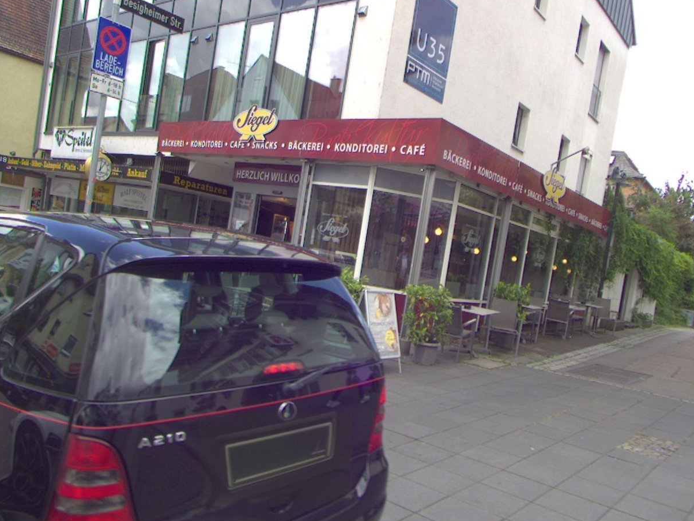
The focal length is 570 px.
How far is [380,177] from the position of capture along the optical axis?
10018 mm

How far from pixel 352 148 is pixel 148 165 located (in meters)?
9.55

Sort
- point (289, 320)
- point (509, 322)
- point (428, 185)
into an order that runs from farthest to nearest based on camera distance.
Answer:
point (509, 322) → point (428, 185) → point (289, 320)

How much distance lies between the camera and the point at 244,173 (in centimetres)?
1312

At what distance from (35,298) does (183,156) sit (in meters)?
11.7

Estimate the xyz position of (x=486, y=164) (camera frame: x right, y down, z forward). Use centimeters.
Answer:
(250, -165, 1015)

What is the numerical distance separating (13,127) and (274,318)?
78.1ft

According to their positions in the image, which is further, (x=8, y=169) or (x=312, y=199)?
(x=8, y=169)

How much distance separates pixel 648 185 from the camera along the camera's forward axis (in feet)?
166

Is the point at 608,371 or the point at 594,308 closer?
the point at 608,371

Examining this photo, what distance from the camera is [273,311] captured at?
2536 mm

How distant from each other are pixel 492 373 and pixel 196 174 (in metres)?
9.63

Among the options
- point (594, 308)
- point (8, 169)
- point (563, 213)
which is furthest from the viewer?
point (8, 169)

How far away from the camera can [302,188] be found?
422 inches

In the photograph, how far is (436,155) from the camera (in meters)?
8.86

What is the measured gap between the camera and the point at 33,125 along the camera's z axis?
74.3 ft

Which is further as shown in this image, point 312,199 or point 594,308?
point 594,308

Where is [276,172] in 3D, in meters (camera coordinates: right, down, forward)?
(-1.51, -1.84, 12.43)

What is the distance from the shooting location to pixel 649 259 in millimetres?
18737

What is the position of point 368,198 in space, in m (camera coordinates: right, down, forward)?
(0.37, -1.04, 9.92)

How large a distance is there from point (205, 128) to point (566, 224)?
8974mm

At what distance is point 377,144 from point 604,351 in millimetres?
7200

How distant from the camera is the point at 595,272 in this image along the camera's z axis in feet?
54.1
